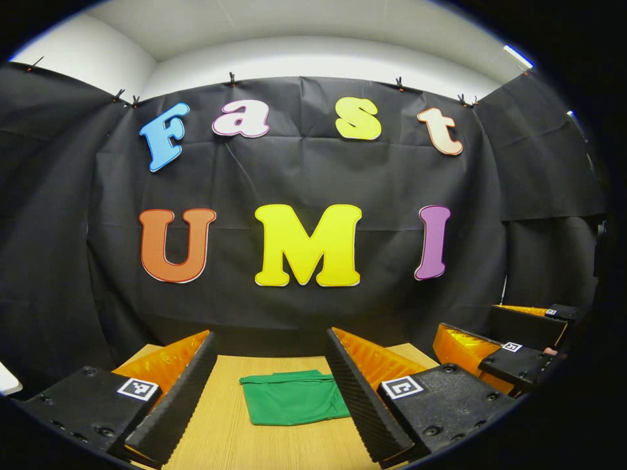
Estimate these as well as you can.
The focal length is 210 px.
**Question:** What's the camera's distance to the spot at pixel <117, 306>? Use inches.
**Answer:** 19.6 in

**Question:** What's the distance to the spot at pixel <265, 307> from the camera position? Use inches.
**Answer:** 24.5 in

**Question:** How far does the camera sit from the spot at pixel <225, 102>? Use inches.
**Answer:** 23.4 in

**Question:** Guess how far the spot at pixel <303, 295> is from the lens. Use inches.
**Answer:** 25.4 in

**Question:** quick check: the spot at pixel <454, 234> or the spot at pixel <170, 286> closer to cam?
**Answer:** the spot at pixel <170, 286>

